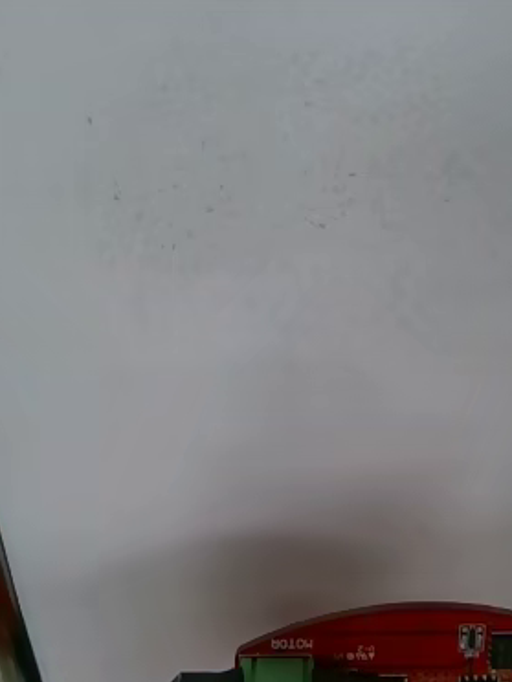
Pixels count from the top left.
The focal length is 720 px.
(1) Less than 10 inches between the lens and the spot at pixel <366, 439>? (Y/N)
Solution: Y
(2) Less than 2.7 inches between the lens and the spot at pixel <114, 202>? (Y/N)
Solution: N
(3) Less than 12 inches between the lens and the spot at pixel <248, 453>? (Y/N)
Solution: Y
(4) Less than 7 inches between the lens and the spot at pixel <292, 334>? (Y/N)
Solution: Y
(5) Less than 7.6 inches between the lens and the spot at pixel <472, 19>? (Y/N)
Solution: Y
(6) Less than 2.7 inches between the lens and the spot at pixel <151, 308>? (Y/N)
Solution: N
